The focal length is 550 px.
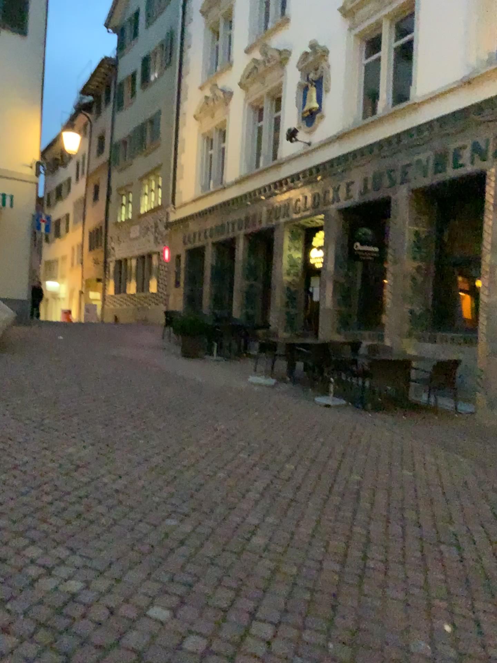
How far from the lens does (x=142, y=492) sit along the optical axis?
3559 millimetres

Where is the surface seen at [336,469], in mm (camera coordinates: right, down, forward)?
(764, 1239, 4688)

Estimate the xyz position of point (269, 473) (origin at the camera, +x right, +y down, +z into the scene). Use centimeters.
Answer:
(17, 118, 432)

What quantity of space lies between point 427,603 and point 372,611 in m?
0.31

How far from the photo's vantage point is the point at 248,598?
8.18ft

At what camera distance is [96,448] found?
14.1 feet

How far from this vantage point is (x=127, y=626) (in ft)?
7.11

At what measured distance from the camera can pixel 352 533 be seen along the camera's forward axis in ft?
11.0

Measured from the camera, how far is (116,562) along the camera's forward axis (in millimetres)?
2643

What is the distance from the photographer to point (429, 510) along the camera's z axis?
391cm

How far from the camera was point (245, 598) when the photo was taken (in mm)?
2490

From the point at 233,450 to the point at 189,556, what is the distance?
6.57ft

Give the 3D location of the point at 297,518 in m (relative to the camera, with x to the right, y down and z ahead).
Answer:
(0.32, 1.24, 3.50)

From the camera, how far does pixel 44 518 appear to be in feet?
9.88
